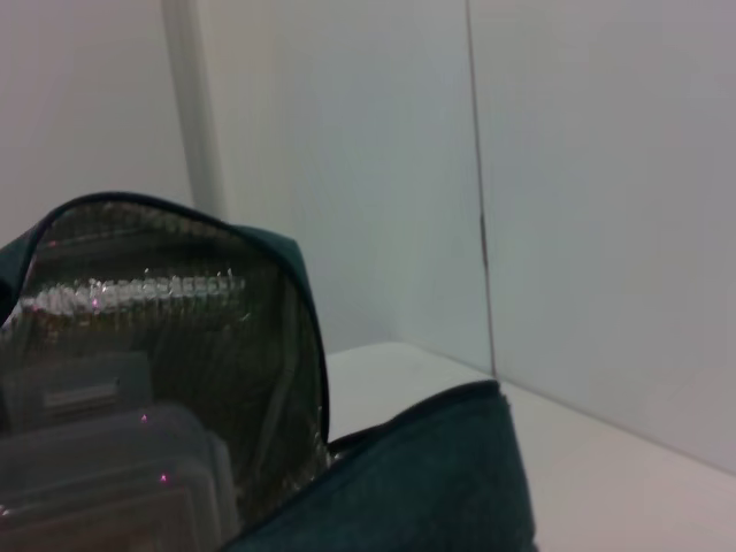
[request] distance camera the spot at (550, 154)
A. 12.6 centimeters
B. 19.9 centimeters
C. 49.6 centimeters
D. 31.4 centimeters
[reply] C. 49.6 centimeters
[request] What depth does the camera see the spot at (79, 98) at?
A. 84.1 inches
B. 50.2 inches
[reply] B. 50.2 inches
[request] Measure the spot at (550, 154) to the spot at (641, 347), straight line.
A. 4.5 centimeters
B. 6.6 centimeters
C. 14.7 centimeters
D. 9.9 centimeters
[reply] C. 14.7 centimeters
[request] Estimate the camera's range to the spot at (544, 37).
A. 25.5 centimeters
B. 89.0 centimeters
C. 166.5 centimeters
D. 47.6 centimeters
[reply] D. 47.6 centimeters
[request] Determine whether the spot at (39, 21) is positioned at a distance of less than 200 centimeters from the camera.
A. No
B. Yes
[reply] B. Yes
